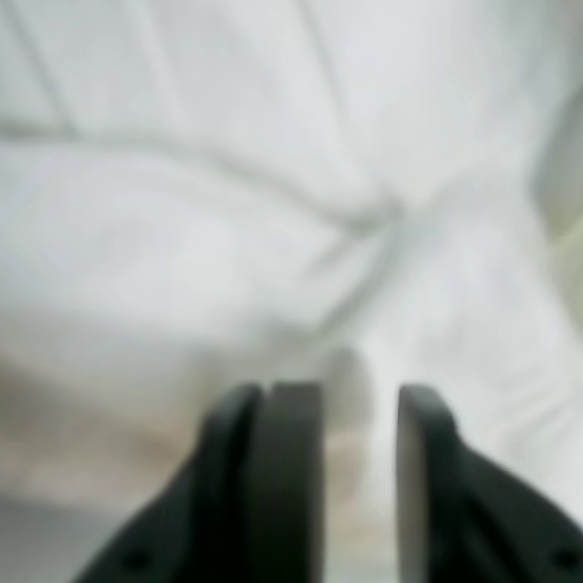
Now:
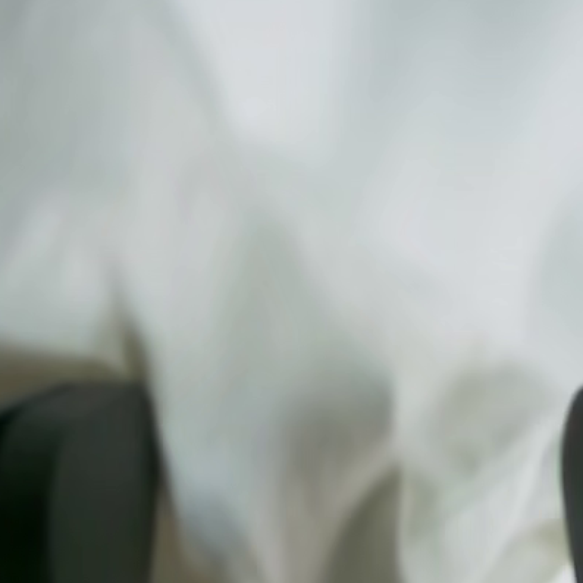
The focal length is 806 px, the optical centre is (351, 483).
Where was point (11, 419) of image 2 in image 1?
on the gripper
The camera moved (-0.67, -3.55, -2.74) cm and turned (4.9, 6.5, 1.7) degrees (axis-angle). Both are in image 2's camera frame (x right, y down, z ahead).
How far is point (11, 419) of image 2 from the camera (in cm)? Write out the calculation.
Same point in image 1: it moves with the camera, so can't triangulate
Depth ≈ 8.7 cm
